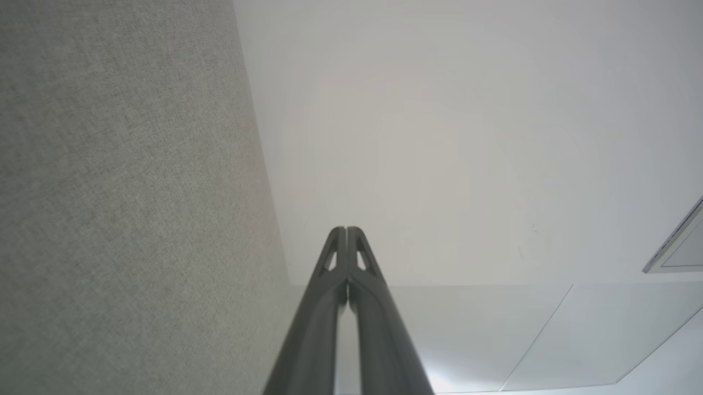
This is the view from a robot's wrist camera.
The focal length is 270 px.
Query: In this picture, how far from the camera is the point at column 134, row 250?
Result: About 0.156m.
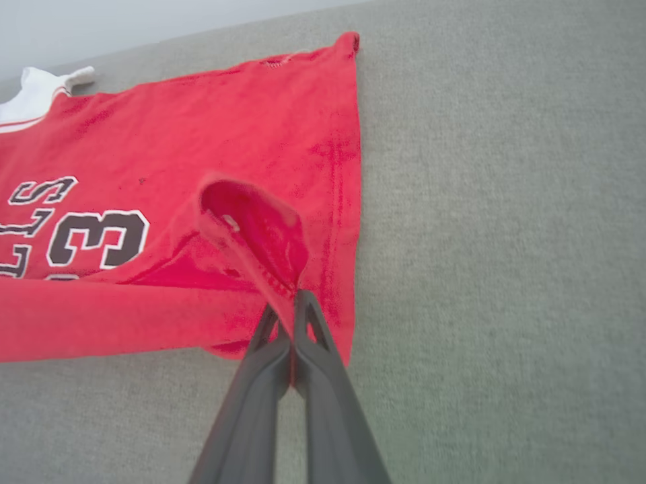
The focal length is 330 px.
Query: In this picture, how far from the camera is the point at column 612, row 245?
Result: About 0.180m.
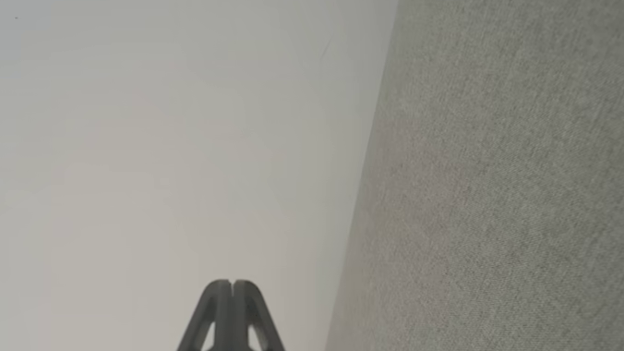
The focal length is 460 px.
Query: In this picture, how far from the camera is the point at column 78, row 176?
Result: About 0.493m.
